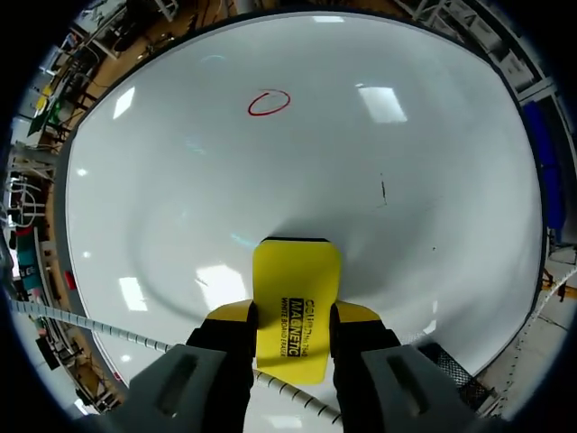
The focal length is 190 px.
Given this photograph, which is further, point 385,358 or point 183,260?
point 183,260

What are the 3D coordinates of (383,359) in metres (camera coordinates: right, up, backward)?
(0.031, -0.047, -0.046)

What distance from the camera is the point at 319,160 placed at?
12.6cm

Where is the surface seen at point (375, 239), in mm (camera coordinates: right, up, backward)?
(58, -13, -125)

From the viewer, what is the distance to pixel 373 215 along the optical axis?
125 mm

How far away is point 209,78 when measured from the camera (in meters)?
0.13

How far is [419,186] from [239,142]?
14.2 cm

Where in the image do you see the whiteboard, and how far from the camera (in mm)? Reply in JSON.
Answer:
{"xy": [406, 179], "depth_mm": 124}

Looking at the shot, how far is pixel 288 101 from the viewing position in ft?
0.41

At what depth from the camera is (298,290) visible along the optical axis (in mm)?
94

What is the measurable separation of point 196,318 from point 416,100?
276mm

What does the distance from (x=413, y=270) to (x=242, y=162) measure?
15.3 centimetres

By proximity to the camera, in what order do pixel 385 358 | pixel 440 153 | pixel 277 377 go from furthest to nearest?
pixel 440 153, pixel 277 377, pixel 385 358

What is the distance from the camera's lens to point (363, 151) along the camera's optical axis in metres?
0.12

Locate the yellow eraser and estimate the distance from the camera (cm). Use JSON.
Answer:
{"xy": [296, 285], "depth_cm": 9.4}

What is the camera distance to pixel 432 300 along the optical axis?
0.405ft

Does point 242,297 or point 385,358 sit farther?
point 242,297

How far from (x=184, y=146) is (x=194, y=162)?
20 millimetres

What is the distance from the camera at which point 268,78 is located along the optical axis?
5.00 inches
